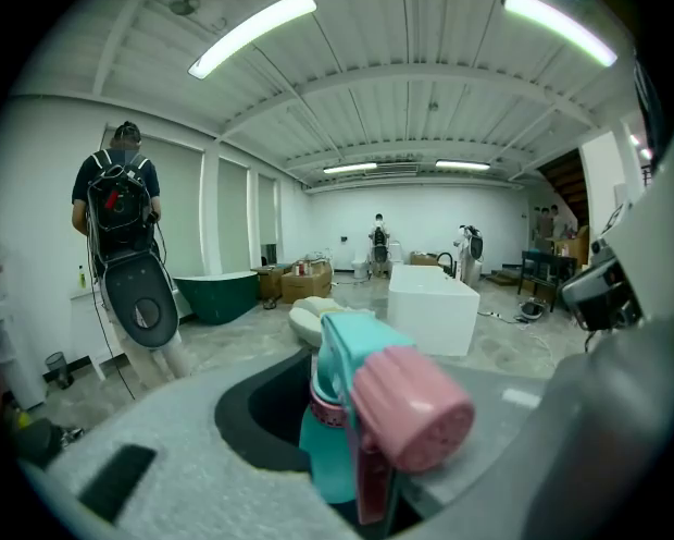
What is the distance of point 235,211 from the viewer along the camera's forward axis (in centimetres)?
268.4

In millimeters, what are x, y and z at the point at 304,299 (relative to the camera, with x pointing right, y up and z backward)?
(-368, -344, -1849)

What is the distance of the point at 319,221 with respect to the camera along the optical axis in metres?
5.03

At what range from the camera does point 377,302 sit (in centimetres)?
263.2

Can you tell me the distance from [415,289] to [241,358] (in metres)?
1.66

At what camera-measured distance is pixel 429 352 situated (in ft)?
4.11

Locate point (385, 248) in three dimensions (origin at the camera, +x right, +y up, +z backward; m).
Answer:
(1.130, 0.497, -3.733)

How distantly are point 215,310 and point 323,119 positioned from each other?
3.18m

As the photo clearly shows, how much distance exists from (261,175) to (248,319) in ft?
10.13

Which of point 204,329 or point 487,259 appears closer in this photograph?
point 204,329

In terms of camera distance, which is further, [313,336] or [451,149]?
[451,149]

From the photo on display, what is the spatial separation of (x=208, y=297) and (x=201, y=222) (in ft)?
4.20

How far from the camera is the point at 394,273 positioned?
77.32 inches

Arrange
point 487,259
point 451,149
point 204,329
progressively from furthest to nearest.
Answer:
point 487,259
point 451,149
point 204,329

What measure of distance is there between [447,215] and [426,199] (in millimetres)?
711

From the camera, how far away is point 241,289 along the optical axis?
2135mm

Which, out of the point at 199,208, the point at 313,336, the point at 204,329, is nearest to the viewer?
the point at 313,336

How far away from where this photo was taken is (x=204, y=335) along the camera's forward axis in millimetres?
1538

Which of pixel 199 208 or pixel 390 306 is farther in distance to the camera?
pixel 199 208

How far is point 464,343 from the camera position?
3.736ft

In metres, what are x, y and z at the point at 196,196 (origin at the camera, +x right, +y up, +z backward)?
(-2.156, 1.121, -1.942)

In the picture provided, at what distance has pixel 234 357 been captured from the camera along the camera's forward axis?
1.27 meters

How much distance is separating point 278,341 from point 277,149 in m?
3.52
